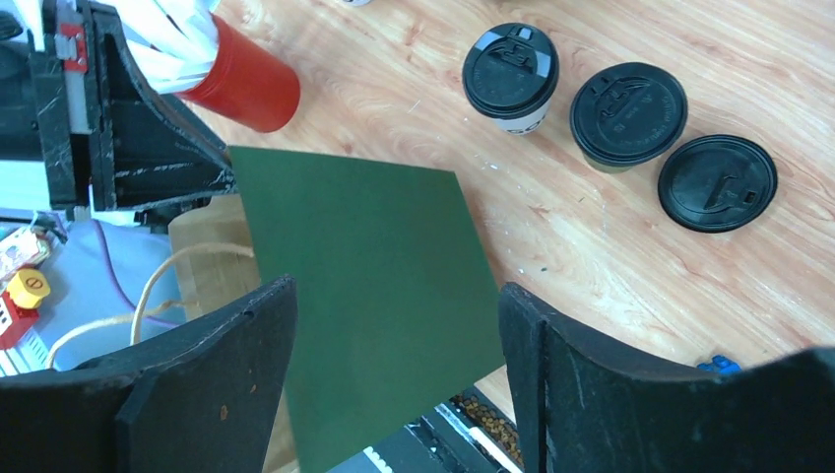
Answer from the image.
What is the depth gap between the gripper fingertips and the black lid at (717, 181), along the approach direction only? 21.6 centimeters
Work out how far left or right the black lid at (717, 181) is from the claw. right by 29.8 centimeters
